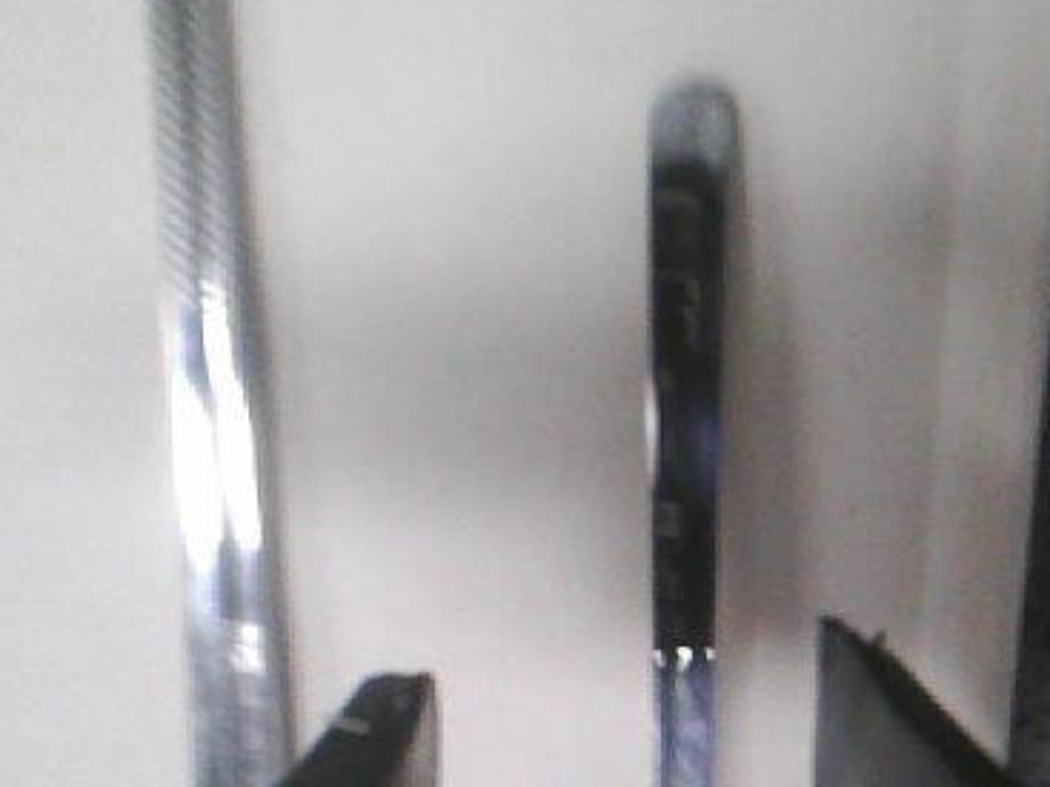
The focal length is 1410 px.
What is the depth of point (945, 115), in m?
0.145
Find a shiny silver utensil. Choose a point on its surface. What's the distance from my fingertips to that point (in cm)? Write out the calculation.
Where the fingertips would meet: at (642, 774), depth ≈ 11.7 cm
Shiny silver utensil: at (210, 319), depth ≈ 15.9 cm
Forward = object depth - fingertip depth = 15.9 - 11.7 = 4.2 cm
Right of the fingertips ≈ -4.8 cm
Down from the fingertips ≈ -4.0 cm
Distance = sqrt(forward^2 + right^2 + down^2) = sqrt(4.2^2 + (-4.8)^2 + (-4.0)^2) = 7.5 cm
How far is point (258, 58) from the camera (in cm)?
15.1
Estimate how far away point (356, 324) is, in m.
0.158
